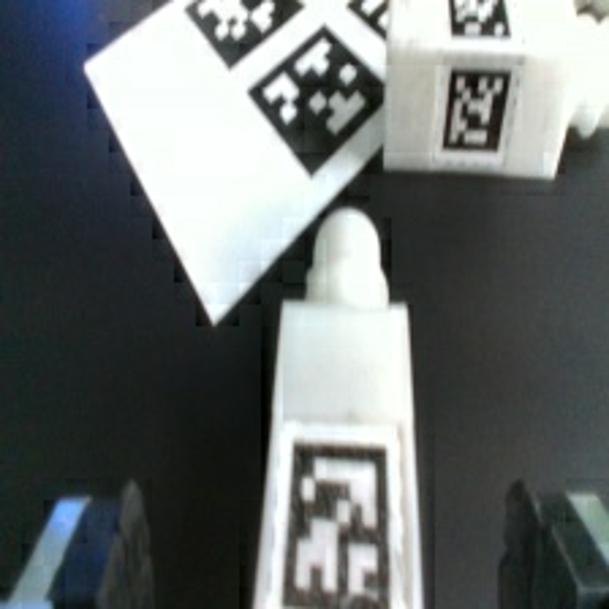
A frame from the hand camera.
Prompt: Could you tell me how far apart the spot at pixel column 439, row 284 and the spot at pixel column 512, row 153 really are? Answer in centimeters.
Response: 4.4 cm

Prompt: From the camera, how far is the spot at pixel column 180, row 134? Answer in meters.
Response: 0.190 m

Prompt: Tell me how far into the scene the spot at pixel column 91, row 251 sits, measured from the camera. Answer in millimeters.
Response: 165 mm

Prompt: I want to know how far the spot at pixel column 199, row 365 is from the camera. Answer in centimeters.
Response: 13.9 cm

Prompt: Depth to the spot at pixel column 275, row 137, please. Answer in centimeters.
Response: 18.3 cm

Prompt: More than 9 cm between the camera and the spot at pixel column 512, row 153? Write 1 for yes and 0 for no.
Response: 1

